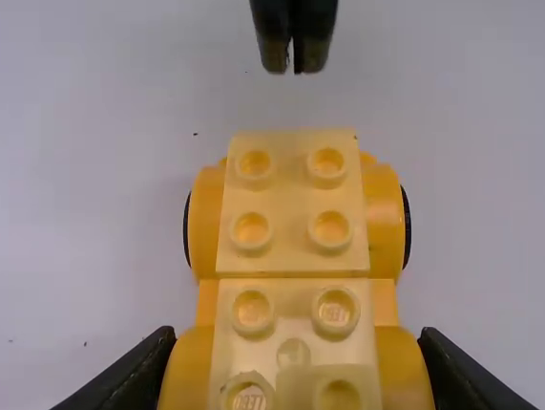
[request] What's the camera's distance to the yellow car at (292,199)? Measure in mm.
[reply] 84 mm
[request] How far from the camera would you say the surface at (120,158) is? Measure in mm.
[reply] 148 mm
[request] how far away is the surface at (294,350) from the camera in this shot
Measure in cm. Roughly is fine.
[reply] 7 cm
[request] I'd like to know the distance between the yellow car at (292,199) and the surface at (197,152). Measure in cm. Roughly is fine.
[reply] 7 cm
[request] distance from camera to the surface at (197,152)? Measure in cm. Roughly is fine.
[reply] 15 cm
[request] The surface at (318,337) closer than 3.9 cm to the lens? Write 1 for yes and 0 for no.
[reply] 0
